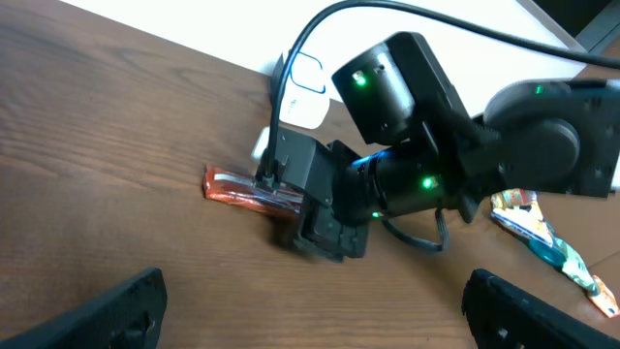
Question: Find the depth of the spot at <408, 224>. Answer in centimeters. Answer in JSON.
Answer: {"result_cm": 51.8}

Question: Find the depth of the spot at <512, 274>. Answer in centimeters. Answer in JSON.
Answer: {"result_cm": 57.6}

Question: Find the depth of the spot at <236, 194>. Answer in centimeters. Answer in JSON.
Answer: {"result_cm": 35.6}

